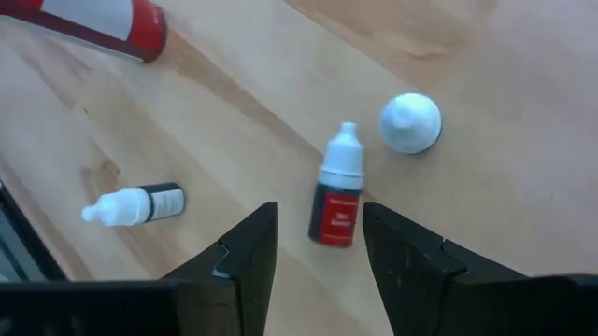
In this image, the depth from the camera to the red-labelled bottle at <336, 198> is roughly 11.5 cm.
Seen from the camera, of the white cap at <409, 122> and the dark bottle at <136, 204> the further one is the dark bottle.
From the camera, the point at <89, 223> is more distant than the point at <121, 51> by 4.7 cm.
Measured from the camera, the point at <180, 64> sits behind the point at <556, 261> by 6.1 cm.
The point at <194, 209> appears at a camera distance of 16.5 cm.
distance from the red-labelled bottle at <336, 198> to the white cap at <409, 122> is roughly 3.8 cm
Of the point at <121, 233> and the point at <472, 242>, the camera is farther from the point at <121, 233>.
